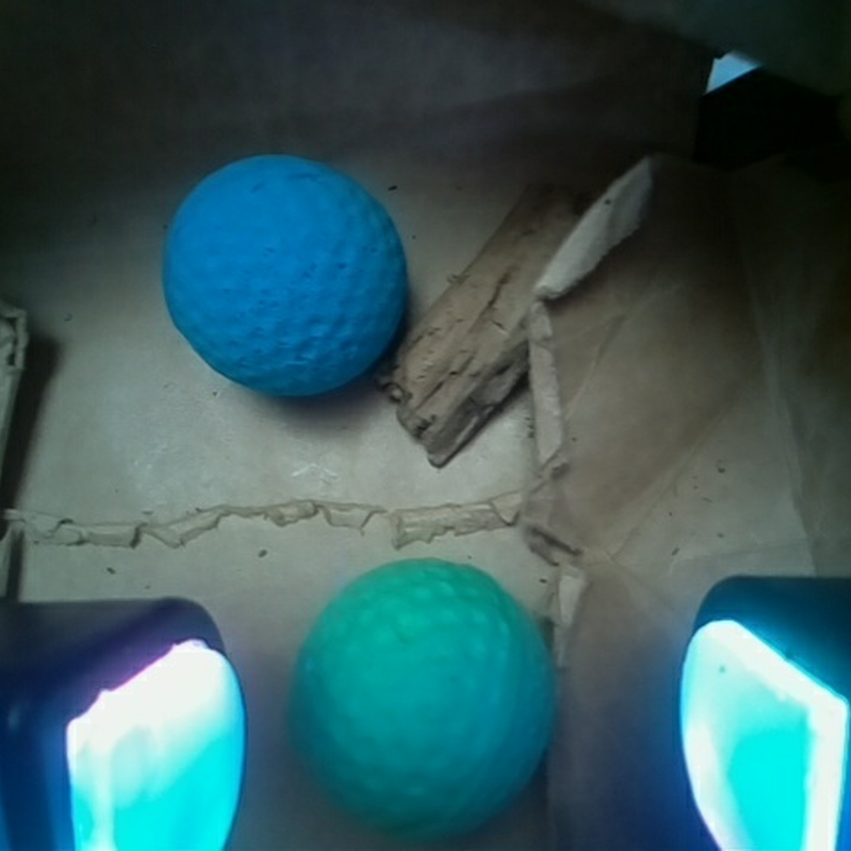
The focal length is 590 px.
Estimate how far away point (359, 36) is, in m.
0.109
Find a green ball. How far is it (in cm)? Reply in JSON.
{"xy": [421, 699], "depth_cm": 7.5}
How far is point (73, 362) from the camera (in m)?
0.120
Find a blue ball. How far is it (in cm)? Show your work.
Location: (284, 256)
Endpoints: (171, 230), (400, 322)
Apparent size = √((400 - 171)² + (322 - 230)²) = 247 px
Physical size ≈ 3.8 cm
Depth = focal length × physical size / apparent size = 590 × 3.8 / 247 = 9.1 cm
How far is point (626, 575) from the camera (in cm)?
11.1
